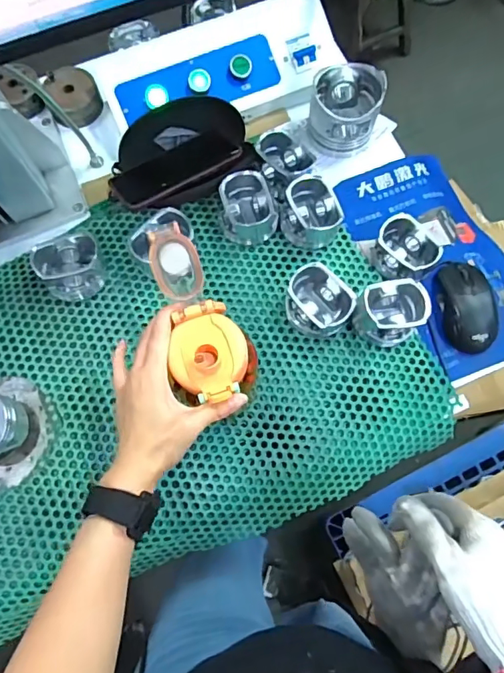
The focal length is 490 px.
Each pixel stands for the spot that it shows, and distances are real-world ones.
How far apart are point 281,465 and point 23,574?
286 mm

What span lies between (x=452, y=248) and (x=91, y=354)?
1.519 feet

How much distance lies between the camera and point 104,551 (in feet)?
1.158

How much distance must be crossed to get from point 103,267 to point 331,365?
29.8 centimetres

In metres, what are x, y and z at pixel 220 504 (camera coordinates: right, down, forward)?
(-0.034, 0.180, 0.523)

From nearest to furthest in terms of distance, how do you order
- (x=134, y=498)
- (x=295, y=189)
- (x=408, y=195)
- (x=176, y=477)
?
(x=134, y=498) < (x=176, y=477) < (x=295, y=189) < (x=408, y=195)

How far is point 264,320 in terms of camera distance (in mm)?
574

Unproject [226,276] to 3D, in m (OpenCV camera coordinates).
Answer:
(-0.031, -0.072, 0.589)

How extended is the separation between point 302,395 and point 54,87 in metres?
0.526

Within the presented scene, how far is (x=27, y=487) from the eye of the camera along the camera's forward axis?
52.2cm

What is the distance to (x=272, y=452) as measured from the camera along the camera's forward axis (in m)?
0.536

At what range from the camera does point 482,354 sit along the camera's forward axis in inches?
22.69

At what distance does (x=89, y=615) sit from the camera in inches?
13.03

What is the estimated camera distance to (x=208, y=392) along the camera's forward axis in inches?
16.04

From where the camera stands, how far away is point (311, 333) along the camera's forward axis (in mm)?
564

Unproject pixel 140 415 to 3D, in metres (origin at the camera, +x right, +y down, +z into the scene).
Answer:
(-0.091, 0.064, 0.398)

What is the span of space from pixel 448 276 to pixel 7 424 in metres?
0.514

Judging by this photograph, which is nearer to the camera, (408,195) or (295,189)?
(295,189)

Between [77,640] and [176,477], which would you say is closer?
[77,640]

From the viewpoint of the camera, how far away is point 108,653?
335 millimetres

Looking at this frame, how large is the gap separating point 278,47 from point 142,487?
58.6 centimetres

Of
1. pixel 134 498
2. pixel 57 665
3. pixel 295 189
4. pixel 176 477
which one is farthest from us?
pixel 295 189
